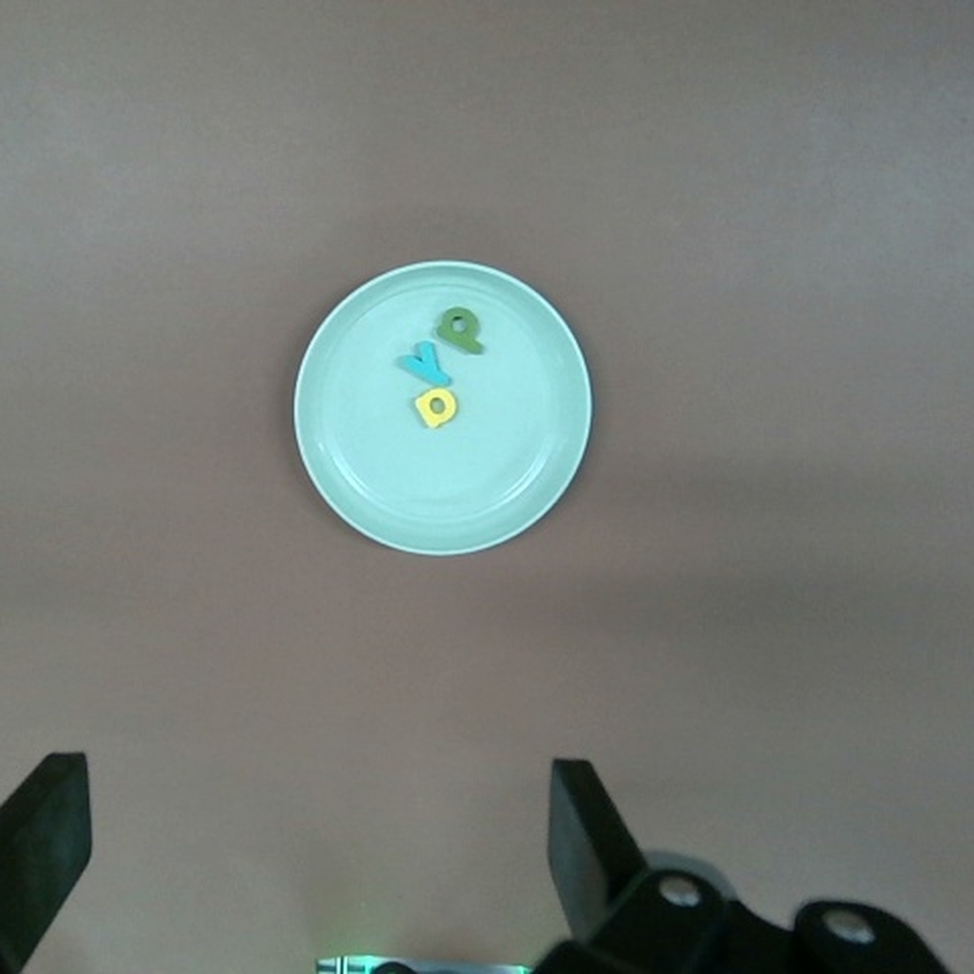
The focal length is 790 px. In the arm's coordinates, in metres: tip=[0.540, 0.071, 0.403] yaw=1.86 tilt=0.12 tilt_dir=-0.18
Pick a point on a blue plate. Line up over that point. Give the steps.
Blue plate: pixel (439, 467)
Going straight down, the gripper lands at: (388, 447)
Error right in the picture: about 0.035 m
Error up in the picture: about -0.015 m
Picture right, in the arm's axes = (cos(yaw), sin(yaw)) = (cos(1.86), sin(1.86)) = (-0.285, 0.958)
Picture up, in the arm's axes = (-sin(yaw), cos(yaw)) = (-0.958, -0.285)
Move = error right * picture right + error up * picture up = 0.035 * (-0.285, 0.958) + (-0.015) * (-0.958, -0.285) = (0.004, 0.038) m
New position = tip + move = (0.540, 0.071) + (0.004, 0.038) = (0.544, 0.109) m
Distance to move = sqrt(0.004^2 + 0.038^2) = 0.038 m
Lined up to begin with (within 0.02 m)? 0.038 >= 0.02, so no
